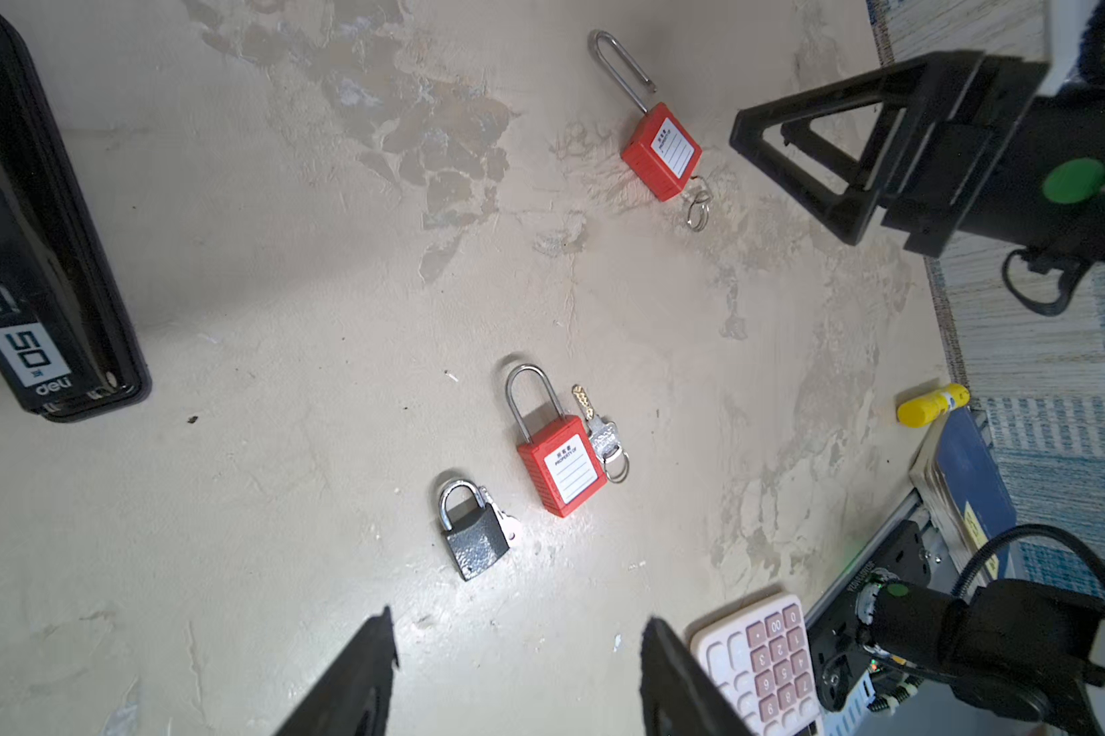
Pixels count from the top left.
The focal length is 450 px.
Prompt: Is the small grey padlock narrow enough for the robot's fingers, which open to 1 cm? (Y/N)
Response: N

Prompt: what move in the camera's directions, left/right, up/down and forward/back, gets the small key @ (604, 436) to where the small grey padlock @ (474, 536) is?
Response: left by 8.3 cm / down by 4.7 cm / back by 5.4 cm

